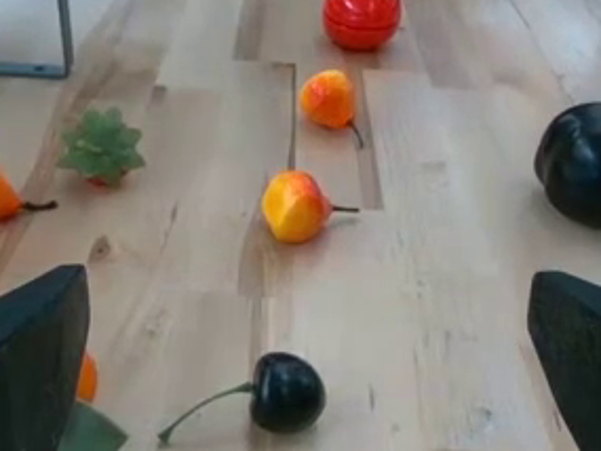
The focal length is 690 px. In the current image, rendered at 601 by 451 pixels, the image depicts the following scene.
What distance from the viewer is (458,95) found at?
428 mm

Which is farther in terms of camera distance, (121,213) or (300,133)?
(300,133)

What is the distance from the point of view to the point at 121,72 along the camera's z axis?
41.5 cm

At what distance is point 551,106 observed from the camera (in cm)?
42.8

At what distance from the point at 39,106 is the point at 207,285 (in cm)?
17.6

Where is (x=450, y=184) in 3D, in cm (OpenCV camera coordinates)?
(7.5, -2.1, 35.3)

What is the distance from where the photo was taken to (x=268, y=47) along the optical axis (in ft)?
1.518

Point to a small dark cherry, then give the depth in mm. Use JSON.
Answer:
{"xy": [289, 393], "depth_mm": 219}

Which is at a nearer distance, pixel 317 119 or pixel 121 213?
pixel 121 213

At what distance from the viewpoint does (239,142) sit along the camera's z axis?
36.7 centimetres

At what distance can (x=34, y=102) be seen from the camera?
0.382m

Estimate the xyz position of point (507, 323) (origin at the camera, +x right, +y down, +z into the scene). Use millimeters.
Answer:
(81, 38, 279)

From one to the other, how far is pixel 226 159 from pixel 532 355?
0.567ft

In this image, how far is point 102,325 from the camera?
0.256m

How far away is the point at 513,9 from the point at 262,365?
427 mm

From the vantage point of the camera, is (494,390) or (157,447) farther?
(494,390)

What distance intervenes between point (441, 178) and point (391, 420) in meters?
0.156

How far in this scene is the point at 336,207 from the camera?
0.327 metres
